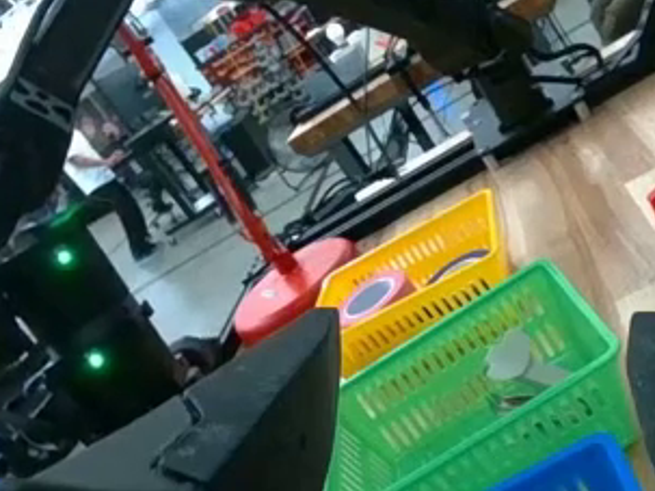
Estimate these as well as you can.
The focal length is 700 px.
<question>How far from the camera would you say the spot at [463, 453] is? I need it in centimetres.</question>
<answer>30.1 centimetres.</answer>
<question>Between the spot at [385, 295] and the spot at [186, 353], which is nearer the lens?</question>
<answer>The spot at [385, 295].</answer>
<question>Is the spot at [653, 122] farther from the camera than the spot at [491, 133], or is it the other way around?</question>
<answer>The spot at [491, 133].</answer>
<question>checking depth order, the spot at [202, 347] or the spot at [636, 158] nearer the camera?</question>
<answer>The spot at [636, 158].</answer>
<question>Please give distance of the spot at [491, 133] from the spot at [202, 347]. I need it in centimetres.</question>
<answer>38.7 centimetres.</answer>
